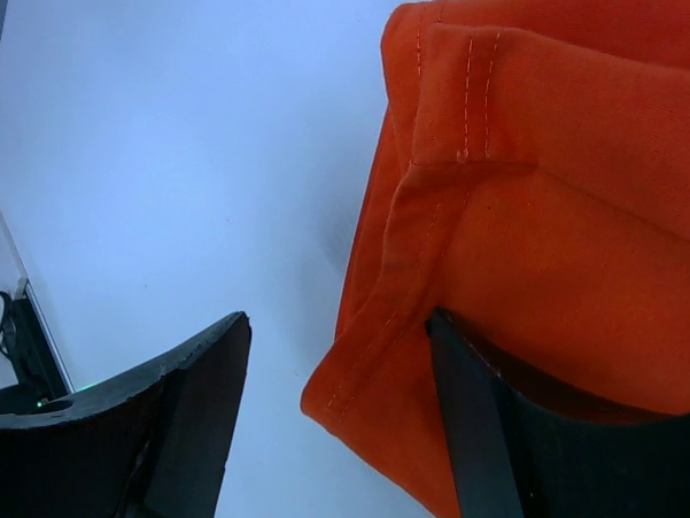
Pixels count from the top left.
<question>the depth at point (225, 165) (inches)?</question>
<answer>Roughly 8.3 in.</answer>
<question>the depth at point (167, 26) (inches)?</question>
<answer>Roughly 8.8 in.</answer>
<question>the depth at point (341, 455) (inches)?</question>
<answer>Roughly 7.5 in.</answer>
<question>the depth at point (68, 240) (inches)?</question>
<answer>Roughly 13.2 in.</answer>
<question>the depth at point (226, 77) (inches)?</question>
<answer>Roughly 7.9 in.</answer>
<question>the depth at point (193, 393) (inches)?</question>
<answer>Roughly 3.8 in.</answer>
